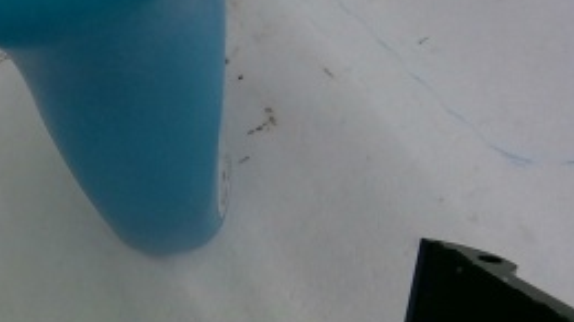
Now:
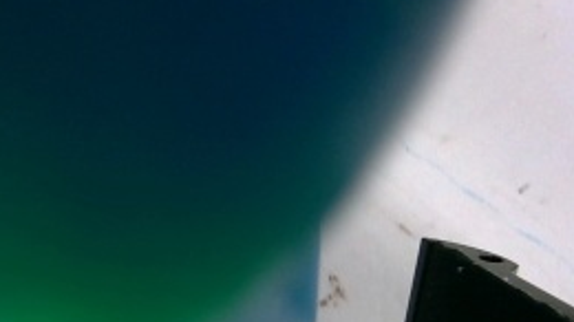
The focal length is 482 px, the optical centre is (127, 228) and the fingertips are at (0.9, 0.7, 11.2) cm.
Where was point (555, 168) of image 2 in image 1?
[451, 24]
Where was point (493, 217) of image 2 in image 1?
[396, 63]
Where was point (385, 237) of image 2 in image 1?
[311, 77]
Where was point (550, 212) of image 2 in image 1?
[439, 60]
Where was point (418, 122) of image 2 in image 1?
out of view
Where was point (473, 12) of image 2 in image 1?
out of view
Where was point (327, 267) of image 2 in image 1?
[265, 101]
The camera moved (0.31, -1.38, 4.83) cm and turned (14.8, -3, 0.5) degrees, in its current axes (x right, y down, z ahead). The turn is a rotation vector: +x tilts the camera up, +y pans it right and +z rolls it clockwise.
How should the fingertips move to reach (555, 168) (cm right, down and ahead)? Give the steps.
In image 1: (451, 24)
Lens distortion: small
Corrected for the turn = (451, 24) rotated by (-14.8, 3, -0.5) degrees = (462, 152)
Disparity in x = 462 - 555 = -93 px
Pixels from centre = 462 - 127 = 335 px
Depth = (focal length × move right - pixels from centre × move ahead) / disparity = (482 × 0.31 - 335 × 4.83) / (-93) = (149.42 - 1618.05) / (-93) = -1468.63 / (-93) = 15.8 cm
Right of the camera ≈ 14.2 cm
Down from the camera ≈ -2.0 cm
Offset = (right, down, depth) - fingertips = (14.2, -2.0, 15.8) - (0.9, 0.7, 11.2) = (13.3, -2.7, 4.6) cm
Between the fingers? no
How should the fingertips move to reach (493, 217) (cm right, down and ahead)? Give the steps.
In image 1: (396, 63)
Lens distortion: small
Corrected for the turn = (396, 63) rotated by (-14.8, 3, -0.5) degrees = (414, 188)
Disparity in x = 414 - 493 = -79 px
Pixels from centre = 414 - 127 = 287 px
Depth = (focal length × move right - pixels from centre × move ahead) / disparity = (482 × 0.31 - 287 × 4.83) / (-79) = (149.42 - 1386.21) / (-79) = -1236.79 / (-79) = 15.7 cm
Right of the camera ≈ 12.1 cm
Down from the camera ≈ -0.4 cm
Offset = (right, down, depth) - fingertips = (12.1, -0.4, 15.7) - (0.9, 0.7, 11.2) = (11.2, -1.1, 4.5) cm
Between the fingers? no
